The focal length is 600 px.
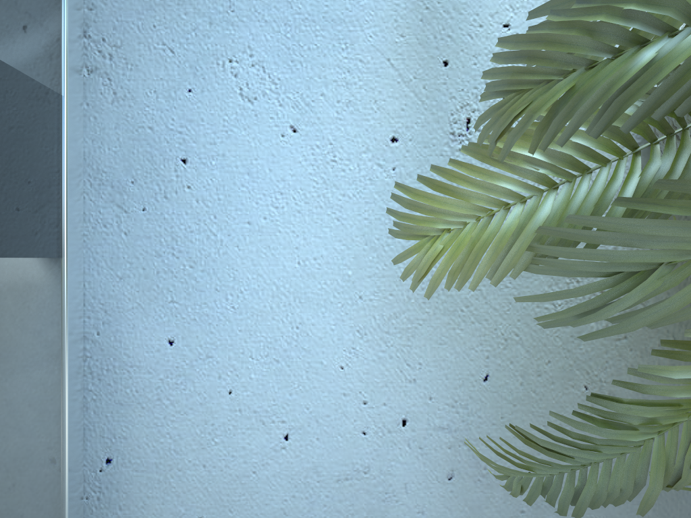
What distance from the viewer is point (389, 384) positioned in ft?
3.21

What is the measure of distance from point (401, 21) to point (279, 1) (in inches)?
8.0

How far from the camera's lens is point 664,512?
3.21ft

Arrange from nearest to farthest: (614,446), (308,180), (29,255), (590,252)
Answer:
(590,252) < (614,446) < (29,255) < (308,180)

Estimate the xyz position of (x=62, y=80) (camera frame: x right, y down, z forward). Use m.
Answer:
(-0.43, -0.27, 0.92)

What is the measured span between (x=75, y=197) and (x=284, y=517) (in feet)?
2.02

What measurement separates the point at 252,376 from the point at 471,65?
62cm

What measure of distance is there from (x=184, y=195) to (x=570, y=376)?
698mm

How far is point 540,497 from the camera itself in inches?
38.6

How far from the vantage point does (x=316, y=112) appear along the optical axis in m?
0.98

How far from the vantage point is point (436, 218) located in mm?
628

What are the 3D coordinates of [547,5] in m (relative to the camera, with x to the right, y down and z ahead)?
(0.20, -0.25, 0.58)

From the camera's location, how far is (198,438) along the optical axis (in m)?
0.98

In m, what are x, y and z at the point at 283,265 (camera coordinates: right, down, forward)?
(-0.10, 0.01, 0.98)

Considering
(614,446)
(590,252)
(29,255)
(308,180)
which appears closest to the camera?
(590,252)

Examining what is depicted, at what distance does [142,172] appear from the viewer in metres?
0.98

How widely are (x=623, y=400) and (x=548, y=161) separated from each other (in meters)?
0.24

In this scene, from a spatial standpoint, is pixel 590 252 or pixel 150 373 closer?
pixel 590 252

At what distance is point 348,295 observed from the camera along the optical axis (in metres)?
0.98

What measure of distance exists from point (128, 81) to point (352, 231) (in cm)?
44

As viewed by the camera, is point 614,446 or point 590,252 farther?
point 614,446

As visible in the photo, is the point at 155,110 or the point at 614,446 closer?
the point at 614,446

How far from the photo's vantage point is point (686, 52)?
1.16ft
